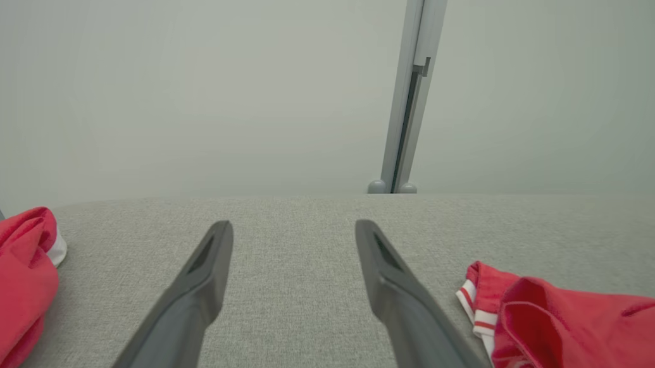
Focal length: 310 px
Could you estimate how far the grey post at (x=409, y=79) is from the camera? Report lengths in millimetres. 648 mm
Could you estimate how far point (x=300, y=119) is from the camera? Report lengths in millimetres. 660 mm
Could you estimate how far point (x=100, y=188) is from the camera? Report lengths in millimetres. 690 mm
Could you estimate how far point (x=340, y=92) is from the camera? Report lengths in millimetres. 644 mm
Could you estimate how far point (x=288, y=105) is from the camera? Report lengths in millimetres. 645 mm
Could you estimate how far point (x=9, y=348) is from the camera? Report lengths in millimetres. 139 mm
